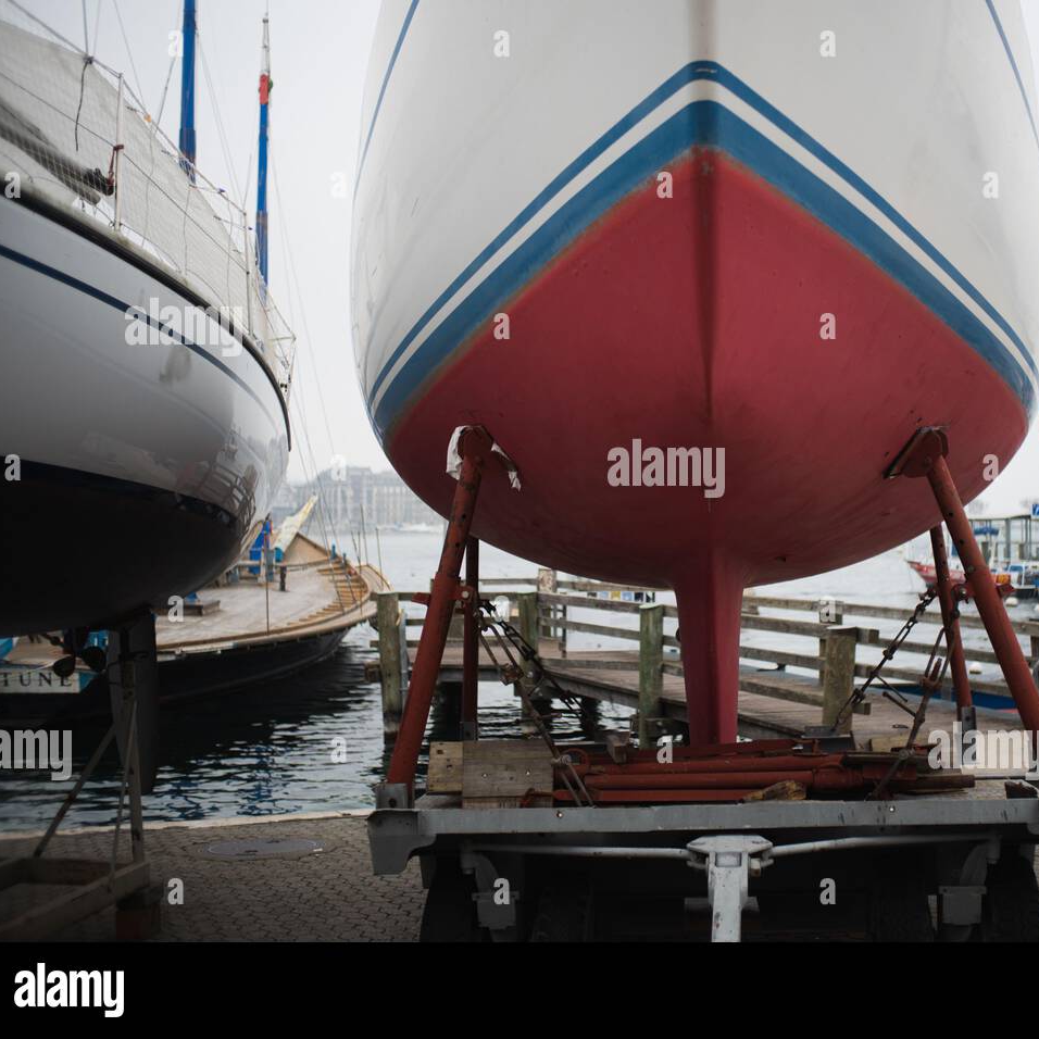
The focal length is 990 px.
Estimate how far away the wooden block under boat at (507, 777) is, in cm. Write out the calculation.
Edge pixels: (462, 773), (554, 773)
Real size: about 30.1 cm
Apparent size = 554 - 462 = 92 px
Distance = focal length * real size / apparent size = 990 * 30.1 / 92 = 323.9 cm
